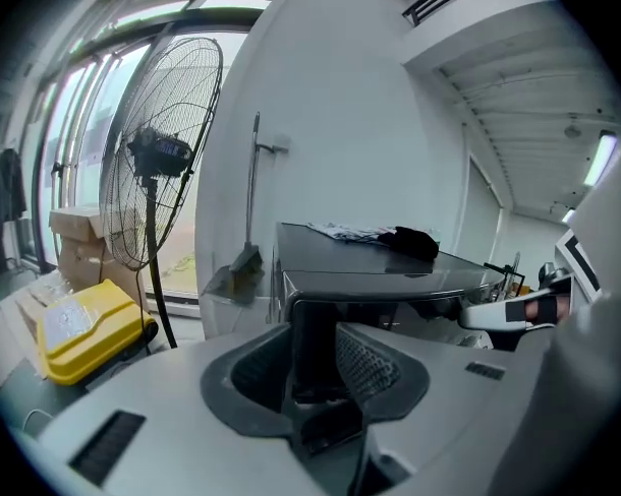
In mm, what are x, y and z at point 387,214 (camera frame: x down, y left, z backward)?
(-247, -570, -1058)

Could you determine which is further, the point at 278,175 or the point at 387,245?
the point at 278,175

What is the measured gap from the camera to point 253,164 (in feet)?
2.160

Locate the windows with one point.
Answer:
(73, 122)

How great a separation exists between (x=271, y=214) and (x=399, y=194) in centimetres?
96.5

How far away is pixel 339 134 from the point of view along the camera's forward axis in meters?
0.795

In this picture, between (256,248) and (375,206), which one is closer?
(256,248)

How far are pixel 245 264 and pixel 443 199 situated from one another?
1911 mm

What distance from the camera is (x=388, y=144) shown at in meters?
0.918

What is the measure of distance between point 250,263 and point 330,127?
0.880m

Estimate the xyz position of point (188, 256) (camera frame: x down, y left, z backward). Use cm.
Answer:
(6.3, 89.4, -96.3)

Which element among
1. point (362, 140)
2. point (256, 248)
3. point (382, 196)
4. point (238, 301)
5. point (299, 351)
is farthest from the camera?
point (382, 196)

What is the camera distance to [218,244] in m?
0.717

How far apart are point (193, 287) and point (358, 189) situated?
4.601ft

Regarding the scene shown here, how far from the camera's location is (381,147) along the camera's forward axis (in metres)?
0.907

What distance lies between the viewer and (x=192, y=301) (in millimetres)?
955

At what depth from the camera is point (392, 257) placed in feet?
0.661

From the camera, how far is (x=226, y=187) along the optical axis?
2.228 feet
